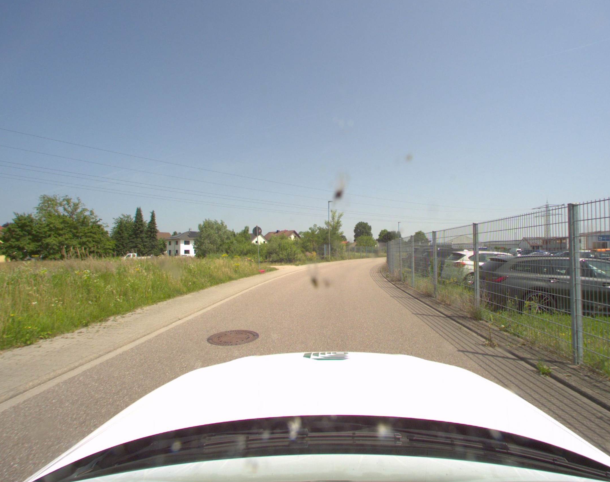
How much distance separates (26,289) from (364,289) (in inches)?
356

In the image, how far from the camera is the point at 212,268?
41.8 feet

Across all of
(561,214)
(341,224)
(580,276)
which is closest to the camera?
(580,276)

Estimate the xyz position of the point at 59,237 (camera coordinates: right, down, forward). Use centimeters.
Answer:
(-4219, -50, 5072)

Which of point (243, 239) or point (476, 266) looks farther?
point (243, 239)

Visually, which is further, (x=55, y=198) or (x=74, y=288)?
(x=55, y=198)

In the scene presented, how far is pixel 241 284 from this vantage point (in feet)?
38.0

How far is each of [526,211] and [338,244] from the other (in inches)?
1258

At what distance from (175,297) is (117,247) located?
236 ft

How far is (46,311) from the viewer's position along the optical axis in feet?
17.6

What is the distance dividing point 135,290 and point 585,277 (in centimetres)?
915

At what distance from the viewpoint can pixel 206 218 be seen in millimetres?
59214

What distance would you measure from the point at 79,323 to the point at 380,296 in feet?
24.6

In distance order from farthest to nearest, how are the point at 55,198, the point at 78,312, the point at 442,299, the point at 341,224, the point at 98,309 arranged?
the point at 55,198
the point at 341,224
the point at 442,299
the point at 98,309
the point at 78,312

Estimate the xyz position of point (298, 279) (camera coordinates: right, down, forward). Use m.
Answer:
(-0.28, 1.93, 14.02)

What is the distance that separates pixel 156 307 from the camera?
23.1 ft

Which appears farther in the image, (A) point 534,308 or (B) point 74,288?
(B) point 74,288

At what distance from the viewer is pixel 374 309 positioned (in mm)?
6889

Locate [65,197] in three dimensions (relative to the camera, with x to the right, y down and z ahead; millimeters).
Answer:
(-55701, -10013, 68592)

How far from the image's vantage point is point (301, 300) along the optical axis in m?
8.23

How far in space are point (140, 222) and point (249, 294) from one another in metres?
74.3

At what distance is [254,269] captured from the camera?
664 inches

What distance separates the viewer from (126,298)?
281 inches
